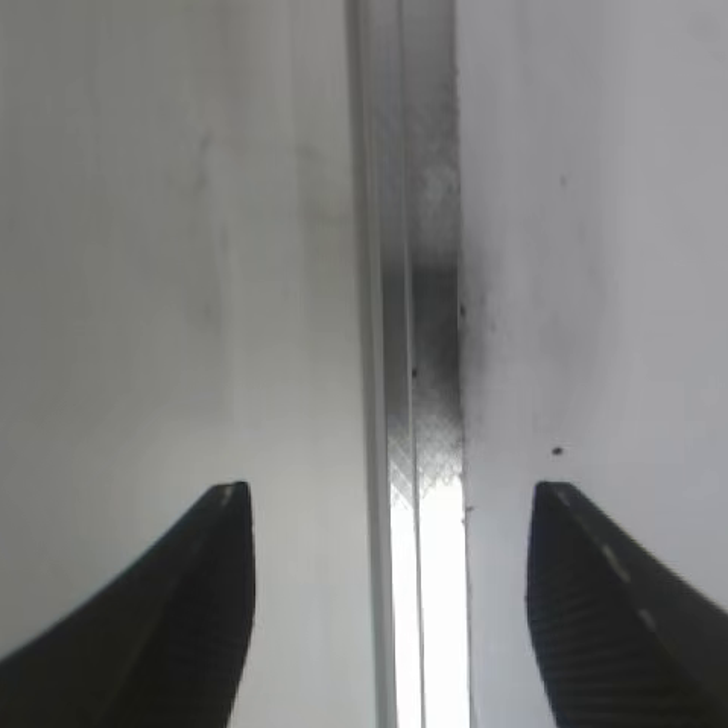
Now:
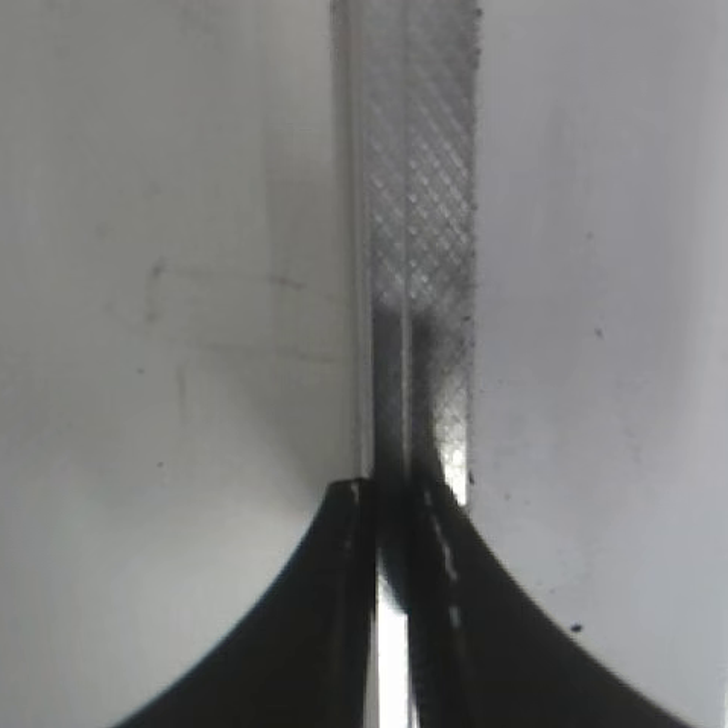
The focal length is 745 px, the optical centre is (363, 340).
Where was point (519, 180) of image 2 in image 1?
[482, 60]
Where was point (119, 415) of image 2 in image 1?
[167, 253]
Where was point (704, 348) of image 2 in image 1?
[640, 203]
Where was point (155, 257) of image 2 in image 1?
[197, 123]
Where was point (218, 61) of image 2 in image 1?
out of view
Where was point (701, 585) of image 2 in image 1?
[649, 413]
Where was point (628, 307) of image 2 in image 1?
[575, 167]
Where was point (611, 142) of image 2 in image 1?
[555, 30]
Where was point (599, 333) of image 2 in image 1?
[552, 189]
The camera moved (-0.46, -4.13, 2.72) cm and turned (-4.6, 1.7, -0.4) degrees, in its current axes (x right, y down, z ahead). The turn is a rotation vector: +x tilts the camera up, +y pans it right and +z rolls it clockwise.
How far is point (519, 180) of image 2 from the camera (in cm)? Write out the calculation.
In image 1: (482, 60)
Lens distortion: small
Corrected for the turn = (482, 60) rotated by (4.6, -1.7, 0.4) degrees = (465, -8)
Disparity in y = -8 − 180 = -188 px
Pixels from centre = -8 − 340 = -348 px
Depth = (focal length × move down − pixels from centre × move ahead) / disparity = (745 × (-4.13) − (-348) × 2.72) / (-188) = (-3076.85 − (-946.56)) / (-188) = -2130.29 / (-188) = 11.3 cm
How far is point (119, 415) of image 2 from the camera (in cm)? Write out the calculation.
In image 1: (167, 253)
Lens distortion: small
Corrected for the turn = (167, 253) rotated by (4.6, -1.7, 0.4) degrees = (141, 189)
Disparity in y = 189 − 415 = -226 px
Pixels from centre = 189 − 340 = -151 px
Depth = (focal length × move down − pixels from centre × move ahead) / disparity = (745 × (-4.13) − (-151) × 2.72) / (-226) = (-3076.85 − (-410.72)) / (-226) = -2666.13 / (-226) = 11.8 cm
